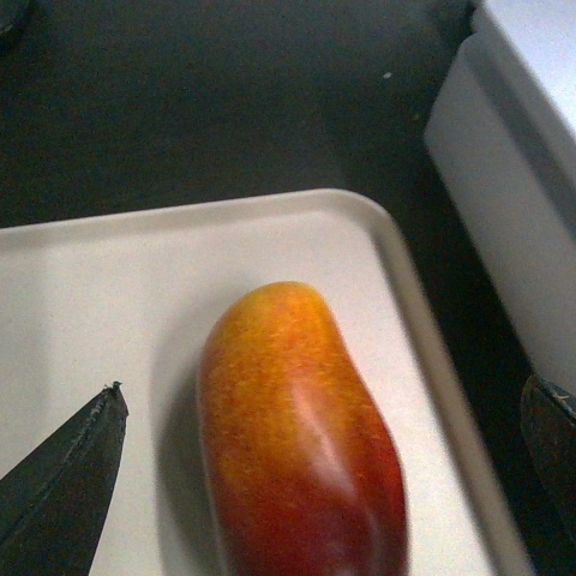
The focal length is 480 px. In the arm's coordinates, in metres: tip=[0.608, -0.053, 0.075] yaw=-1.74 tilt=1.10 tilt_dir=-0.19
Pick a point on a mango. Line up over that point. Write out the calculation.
Mango: pixel (297, 443)
Going straight down, the gripper lands at: (307, 450)
Error right in the image: about -0.002 m
Error up in the image: about 0.002 m
Image right, in the arm's axes = (cos(yaw), sin(yaw)) = (cos(-1.74), sin(-1.74)) = (-0.168, -0.986)
Image up, in the arm's axes = (-sin(yaw), cos(yaw)) = (0.986, -0.168)
Move = error right * image right + error up * image up = -0.002 * (-0.168, -0.986) + 0.002 * (0.986, -0.168) = (0.002, 0.002) m
Goal = tip + move = (0.608, -0.053) + (0.002, 0.002) = (0.610, -0.051) m
Length of the move = sqrt(0.002^2 + 0.002^2) = 0.003 m
Lined up before moving (within 0.02 m)? 0.003 < 0.02, so yes
